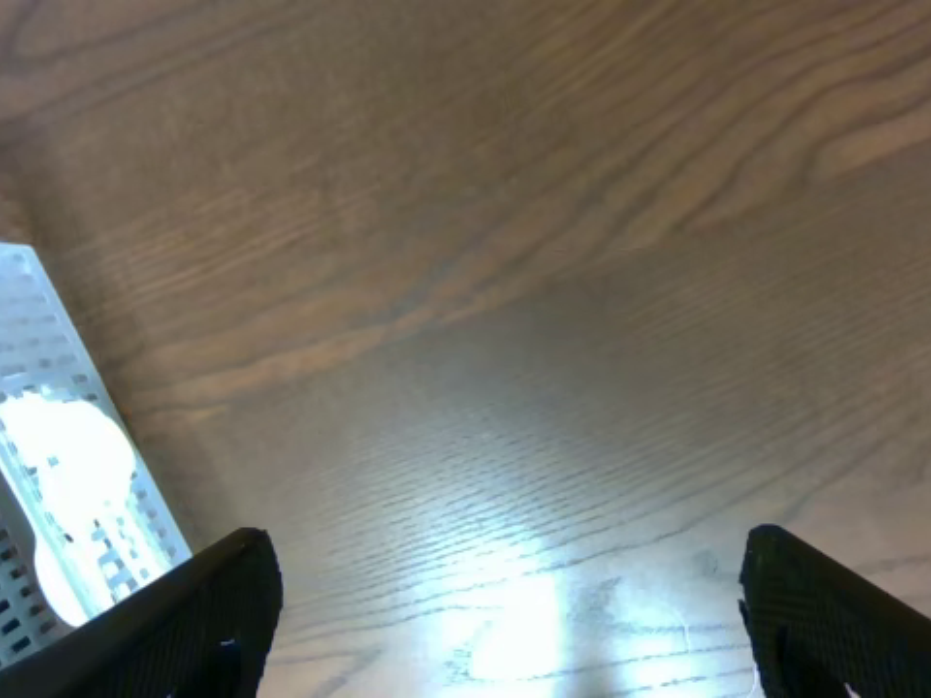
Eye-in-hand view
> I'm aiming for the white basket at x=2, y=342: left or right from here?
Left.
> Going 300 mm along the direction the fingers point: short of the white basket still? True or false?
False.
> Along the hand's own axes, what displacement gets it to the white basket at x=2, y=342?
Left by 269 mm, down by 66 mm, forward by 233 mm.
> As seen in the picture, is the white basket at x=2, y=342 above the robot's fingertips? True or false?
True.
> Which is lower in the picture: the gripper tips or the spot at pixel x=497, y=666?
The spot at pixel x=497, y=666.
